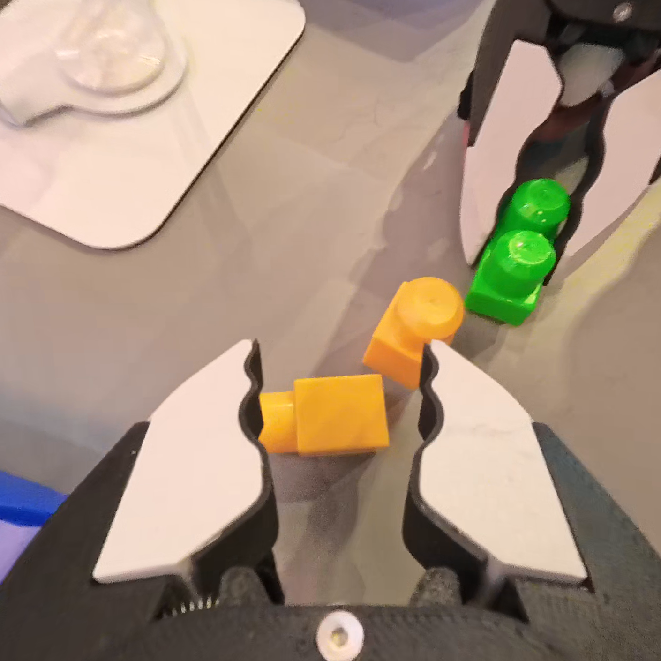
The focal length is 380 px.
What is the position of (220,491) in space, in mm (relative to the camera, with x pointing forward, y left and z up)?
(70, 21, -32)

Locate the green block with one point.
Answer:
[514, 260]

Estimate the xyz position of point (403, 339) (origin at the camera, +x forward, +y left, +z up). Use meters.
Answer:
(0.154, -0.030, -0.006)

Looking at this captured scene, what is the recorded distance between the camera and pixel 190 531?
6.3 centimetres

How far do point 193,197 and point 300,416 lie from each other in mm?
152

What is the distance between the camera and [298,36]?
0.28m

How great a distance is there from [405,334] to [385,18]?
0.868 feet

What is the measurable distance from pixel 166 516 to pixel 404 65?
0.31 m

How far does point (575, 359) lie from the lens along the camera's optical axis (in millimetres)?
202

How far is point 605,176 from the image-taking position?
0.573 feet

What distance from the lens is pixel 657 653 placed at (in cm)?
4.4

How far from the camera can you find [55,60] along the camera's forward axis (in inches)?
9.90

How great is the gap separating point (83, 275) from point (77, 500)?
17.5 cm

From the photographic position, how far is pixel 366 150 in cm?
25.1

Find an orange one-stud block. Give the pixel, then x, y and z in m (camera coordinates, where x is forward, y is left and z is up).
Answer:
(338, 413), at (0.156, -0.004, -0.037)

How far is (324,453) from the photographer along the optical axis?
15.4 centimetres
